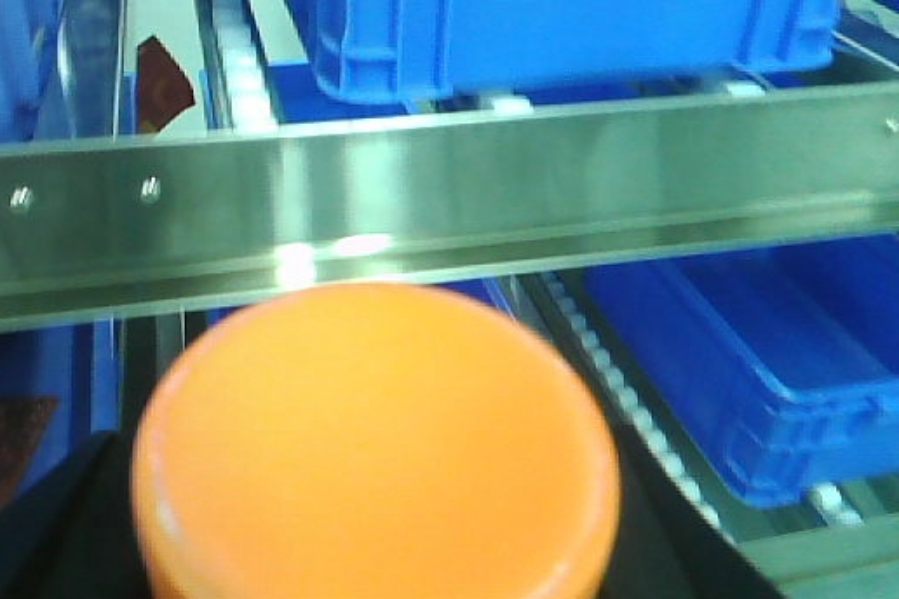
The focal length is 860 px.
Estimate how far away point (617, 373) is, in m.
0.989
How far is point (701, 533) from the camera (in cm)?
8.7
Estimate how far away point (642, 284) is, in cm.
94.5
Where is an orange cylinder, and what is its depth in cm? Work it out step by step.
Pixel: (370, 486)
Opposite edges: (133, 488), (619, 488)
Apparent size = 619 - 133 = 486 px
True size ≈ 4.6 cm
Depth = focal length * true size / apparent size = 860 * 4.6 / 486 = 8.1 cm
